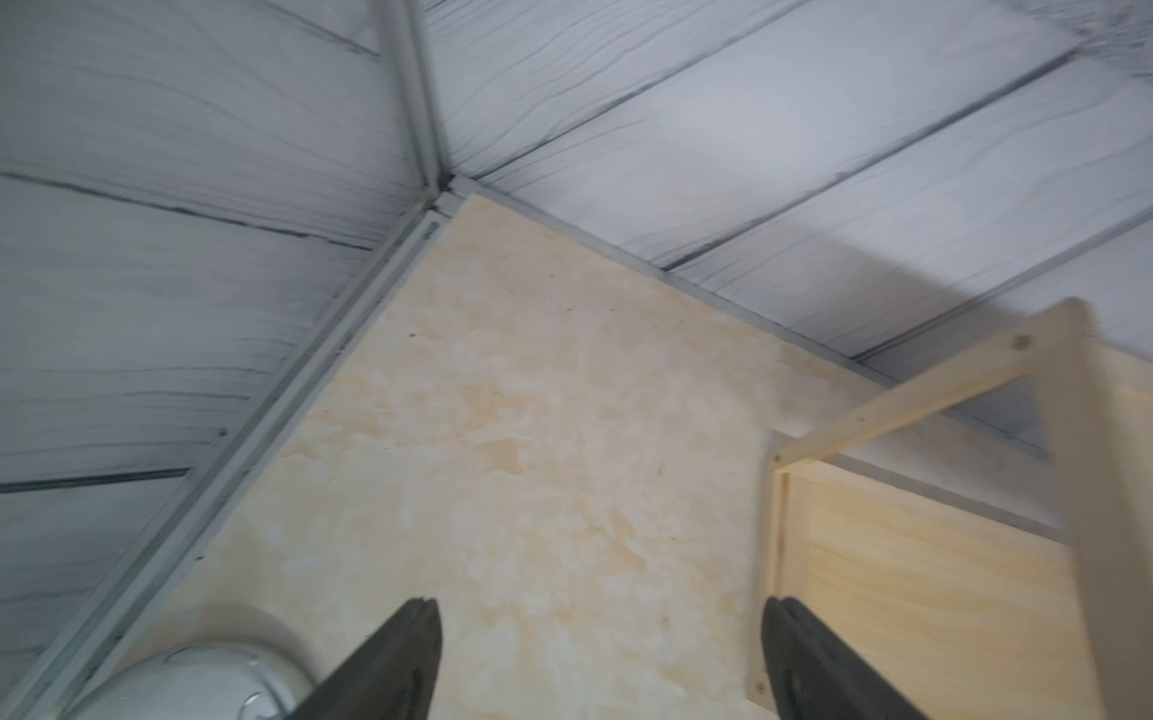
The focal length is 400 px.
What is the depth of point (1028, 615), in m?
0.327
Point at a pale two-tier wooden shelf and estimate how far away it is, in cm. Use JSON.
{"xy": [905, 591], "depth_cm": 31.7}
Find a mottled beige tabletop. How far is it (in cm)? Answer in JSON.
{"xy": [530, 437], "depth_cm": 33.7}
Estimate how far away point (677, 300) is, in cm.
41.7
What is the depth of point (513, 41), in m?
0.282
